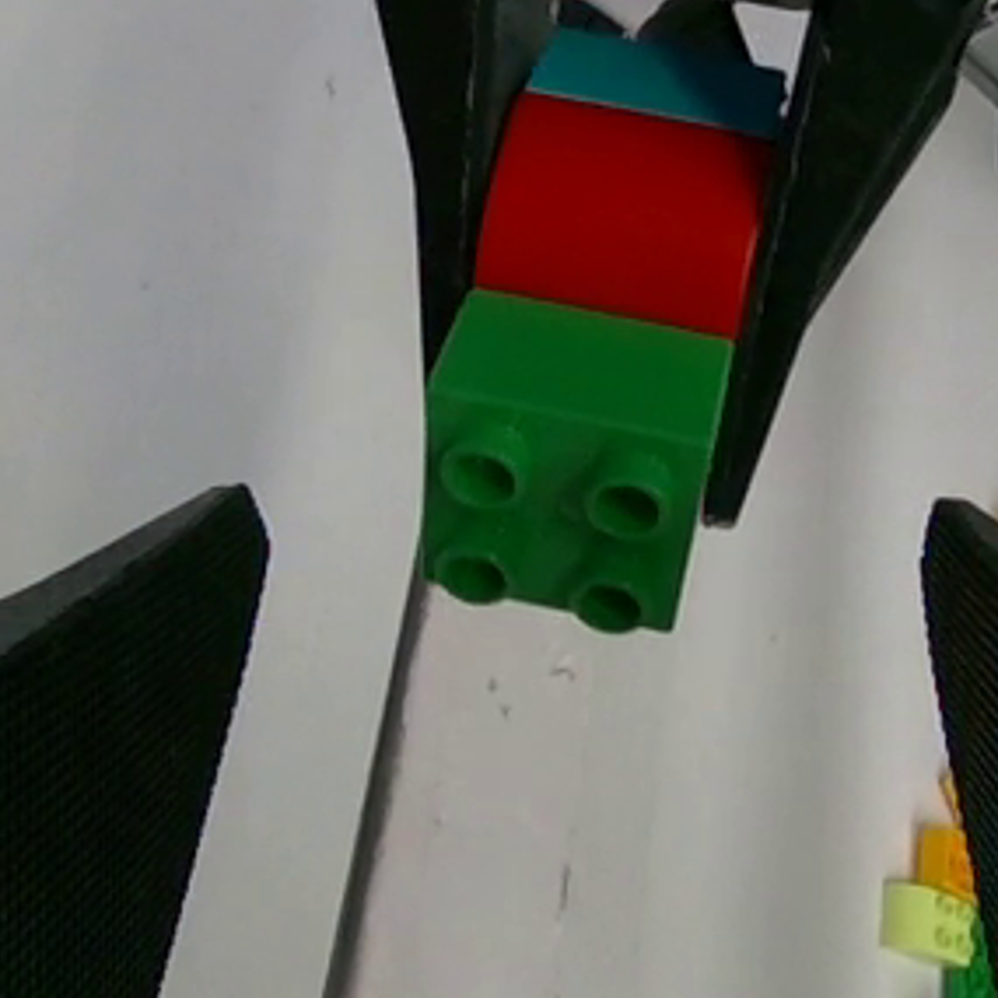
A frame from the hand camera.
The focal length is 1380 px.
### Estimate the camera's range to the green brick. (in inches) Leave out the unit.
5.8

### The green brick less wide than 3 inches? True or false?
true

